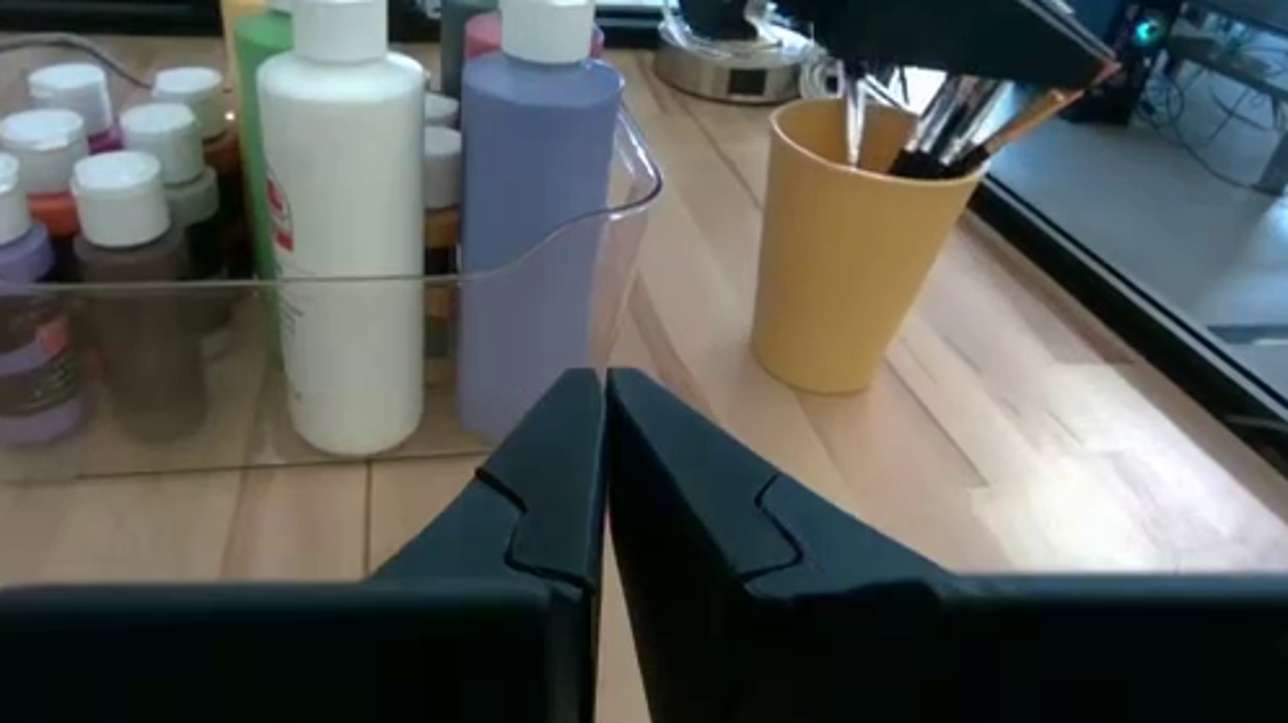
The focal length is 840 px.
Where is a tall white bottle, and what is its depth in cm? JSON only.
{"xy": [340, 89], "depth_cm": 22.9}
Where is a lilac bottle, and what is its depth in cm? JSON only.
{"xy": [540, 94], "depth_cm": 24.2}
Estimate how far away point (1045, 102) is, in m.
0.272
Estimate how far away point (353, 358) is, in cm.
27.1
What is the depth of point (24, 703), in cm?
3.4
